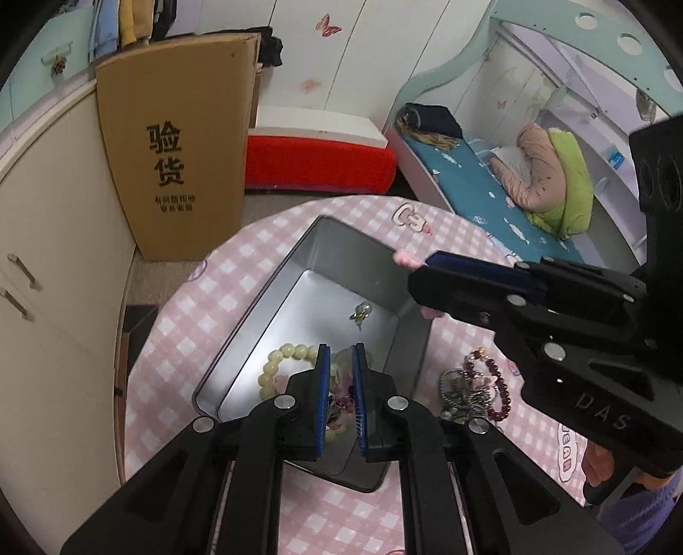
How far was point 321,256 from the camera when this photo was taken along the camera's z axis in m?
0.21

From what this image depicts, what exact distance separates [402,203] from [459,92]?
4.980 ft

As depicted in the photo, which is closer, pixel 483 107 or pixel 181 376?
pixel 181 376

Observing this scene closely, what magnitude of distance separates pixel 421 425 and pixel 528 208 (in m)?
1.53

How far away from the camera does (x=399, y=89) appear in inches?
45.85

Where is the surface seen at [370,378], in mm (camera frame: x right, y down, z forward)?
(10, 35, 96)

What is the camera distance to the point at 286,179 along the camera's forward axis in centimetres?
118.3

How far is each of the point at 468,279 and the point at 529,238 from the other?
129.2cm

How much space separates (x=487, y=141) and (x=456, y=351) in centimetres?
195.5

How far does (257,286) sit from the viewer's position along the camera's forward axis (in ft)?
0.68

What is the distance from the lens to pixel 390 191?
1.48 meters

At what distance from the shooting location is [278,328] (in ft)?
0.64

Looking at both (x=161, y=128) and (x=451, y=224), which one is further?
(x=161, y=128)

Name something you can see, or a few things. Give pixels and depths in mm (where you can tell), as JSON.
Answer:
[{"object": "red padded bench", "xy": [320, 158], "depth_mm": 1122}, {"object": "dark red bead bracelet", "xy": [497, 384]}, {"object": "bed", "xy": [491, 192], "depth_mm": 1150}, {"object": "small bee brooch", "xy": [361, 314], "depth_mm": 218}, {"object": "silver metal tin", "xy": [350, 252], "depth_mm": 194}, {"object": "tall cardboard box", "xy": [175, 150], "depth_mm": 564}]

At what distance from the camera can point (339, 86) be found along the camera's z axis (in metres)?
1.11

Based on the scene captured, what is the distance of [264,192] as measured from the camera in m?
1.27

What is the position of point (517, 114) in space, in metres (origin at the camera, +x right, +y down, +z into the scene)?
(1.258, -1.244, 1.292)

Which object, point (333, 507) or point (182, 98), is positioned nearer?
point (333, 507)
